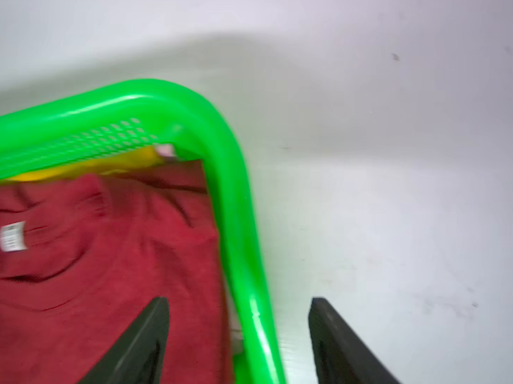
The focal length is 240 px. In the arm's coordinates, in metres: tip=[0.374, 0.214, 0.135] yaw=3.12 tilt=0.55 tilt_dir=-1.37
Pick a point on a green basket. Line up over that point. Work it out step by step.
Green basket: at (134, 113)
Where the gripper would land: (252, 245)
Error right in the image ≈ -0.070 m
Error up in the image ≈ 0.092 m
Image right, in the arm's axes = (cos(yaw), sin(yaw)) = (cos(3.12), sin(3.12)) = (-1.000, 0.022)
Image up, in the arm's axes = (-sin(yaw), cos(yaw)) = (-0.022, -1.000)
Move = error right · image right + error up · image up = -0.070 · (-1.000, 0.022) + 0.092 · (-0.022, -1.000) = (0.068, -0.094) m
Goal = tip + move = (0.374, 0.214) + (0.068, -0.094) = (0.442, 0.120) m
Length of the move = √(0.068² + (-0.094)²) = 0.116 m
Lined up before the move (within 0.02 m)? 0.116 ≥ 0.02, so no
